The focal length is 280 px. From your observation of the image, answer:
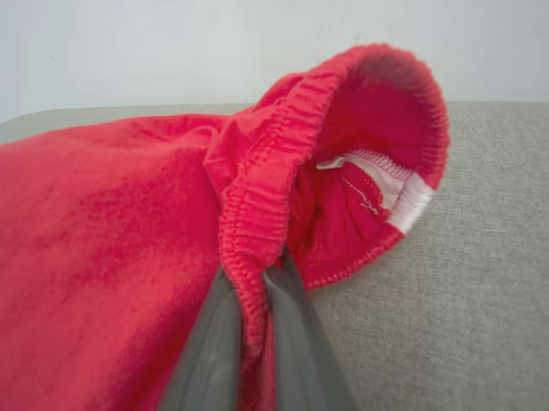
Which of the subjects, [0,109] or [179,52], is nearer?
[179,52]

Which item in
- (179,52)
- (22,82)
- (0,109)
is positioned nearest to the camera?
(179,52)

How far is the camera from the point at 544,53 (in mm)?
309

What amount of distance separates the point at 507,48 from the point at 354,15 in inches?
6.87

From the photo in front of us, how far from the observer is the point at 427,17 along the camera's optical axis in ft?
1.065

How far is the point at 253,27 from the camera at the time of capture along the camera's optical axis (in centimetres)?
38.9

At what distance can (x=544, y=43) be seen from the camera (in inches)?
11.95

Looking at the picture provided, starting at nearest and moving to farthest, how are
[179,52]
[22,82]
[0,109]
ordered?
[179,52] < [22,82] < [0,109]

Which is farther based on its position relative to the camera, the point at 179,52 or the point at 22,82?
the point at 22,82

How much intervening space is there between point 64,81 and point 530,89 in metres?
0.767

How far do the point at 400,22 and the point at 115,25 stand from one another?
41.8 centimetres

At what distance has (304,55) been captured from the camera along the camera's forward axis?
39.4 cm

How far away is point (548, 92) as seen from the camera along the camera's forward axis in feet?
1.083

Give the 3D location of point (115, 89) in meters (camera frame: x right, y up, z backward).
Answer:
(-0.303, 0.221, -0.537)

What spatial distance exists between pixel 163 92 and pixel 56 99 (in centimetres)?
29.6

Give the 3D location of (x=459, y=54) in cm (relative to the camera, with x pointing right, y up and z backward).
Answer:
(21.6, 17.6, -33.8)

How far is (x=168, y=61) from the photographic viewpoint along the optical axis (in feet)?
1.522

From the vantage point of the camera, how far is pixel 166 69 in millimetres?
473

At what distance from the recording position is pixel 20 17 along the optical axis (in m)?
0.489

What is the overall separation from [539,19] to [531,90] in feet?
0.253

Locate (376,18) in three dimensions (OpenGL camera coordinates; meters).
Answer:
(0.119, 0.218, -0.341)
